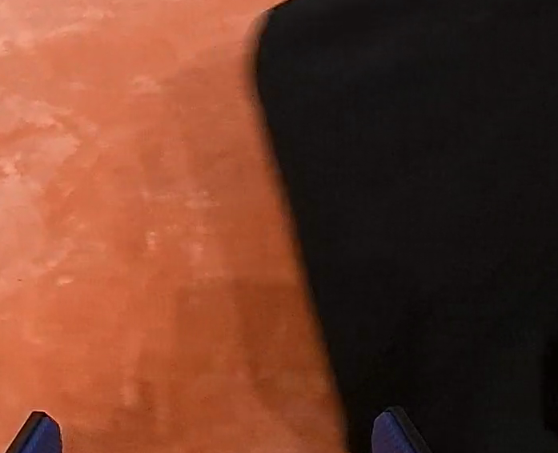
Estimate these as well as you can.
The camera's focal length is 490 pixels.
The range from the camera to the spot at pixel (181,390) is 21 centimetres.
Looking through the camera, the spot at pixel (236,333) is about 23 centimetres away.
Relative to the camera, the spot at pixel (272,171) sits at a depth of 29 centimetres.
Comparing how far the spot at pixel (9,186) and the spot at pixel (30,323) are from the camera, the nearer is the spot at pixel (30,323).
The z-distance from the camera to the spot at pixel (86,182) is 26 centimetres.
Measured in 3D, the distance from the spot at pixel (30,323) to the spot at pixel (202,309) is 8 centimetres.
